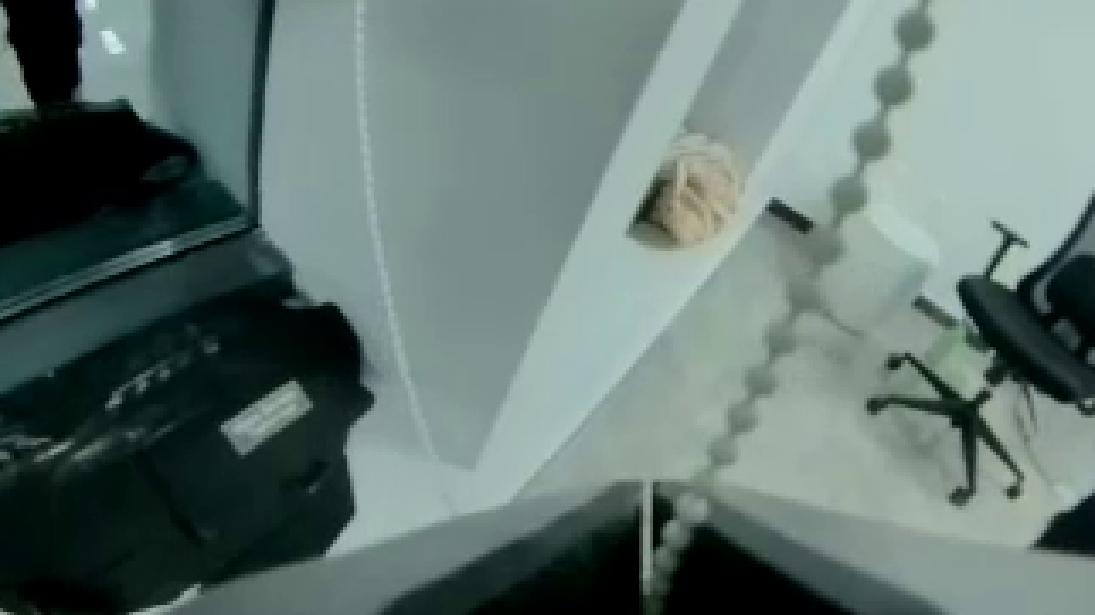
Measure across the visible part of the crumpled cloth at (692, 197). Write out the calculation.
Actual span ≈ 21.4 cm
Edge pixels: (669, 244), (719, 144)
Apparent span = √((719 − 669)² + (244 − 144)²) = 112 px
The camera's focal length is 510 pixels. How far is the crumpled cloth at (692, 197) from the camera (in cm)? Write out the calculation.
Depth = focal length × actual span / apparent span = 510 × 21.4 / 112 = 97.4 cm
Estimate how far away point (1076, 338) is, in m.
1.468
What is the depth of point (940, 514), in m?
1.415
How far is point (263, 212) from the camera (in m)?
0.478
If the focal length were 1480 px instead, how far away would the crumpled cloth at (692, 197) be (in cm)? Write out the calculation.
Depth = focal length × actual span / apparent span = 1480 × 21.4 / 112 = 282.8 cm
